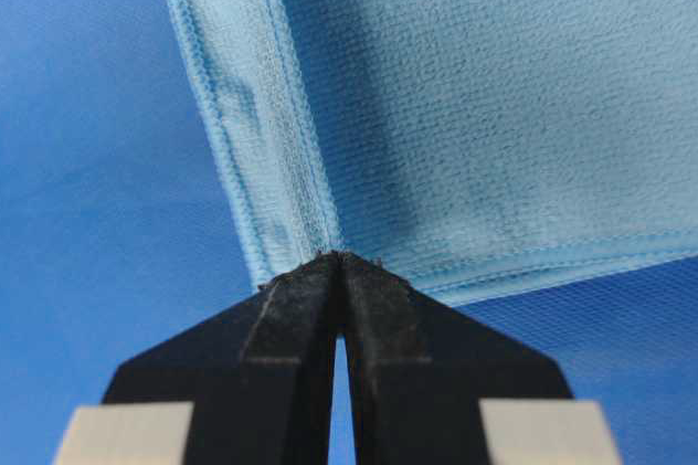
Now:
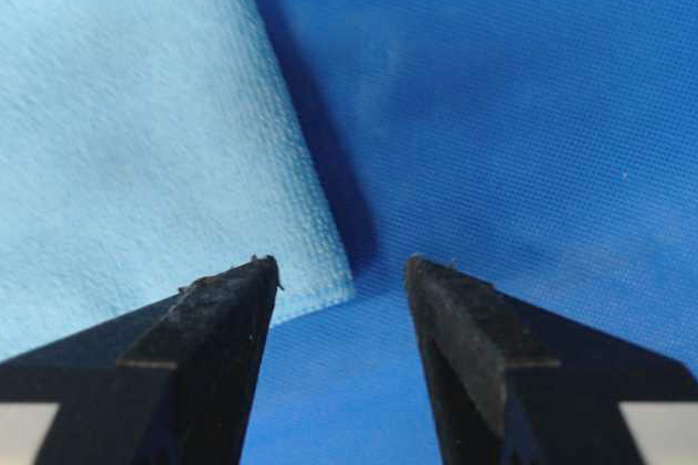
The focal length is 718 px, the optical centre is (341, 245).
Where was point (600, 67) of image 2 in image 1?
out of view
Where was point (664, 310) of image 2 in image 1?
out of view
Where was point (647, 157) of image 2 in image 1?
out of view
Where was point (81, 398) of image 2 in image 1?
on the gripper
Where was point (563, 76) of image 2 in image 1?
out of view
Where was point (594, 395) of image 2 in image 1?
on the gripper
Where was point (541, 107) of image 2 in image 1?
out of view
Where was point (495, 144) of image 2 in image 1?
out of view
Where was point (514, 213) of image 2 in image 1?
out of view
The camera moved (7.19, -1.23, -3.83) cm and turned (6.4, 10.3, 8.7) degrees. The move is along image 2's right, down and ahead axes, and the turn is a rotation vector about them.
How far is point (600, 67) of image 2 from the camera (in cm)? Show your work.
Same point in image 1: out of view, so can't triangulate
Depth ≈ 19.2 cm
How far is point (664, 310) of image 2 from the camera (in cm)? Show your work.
Same point in image 1: out of view, so can't triangulate
Depth ≈ 19.4 cm
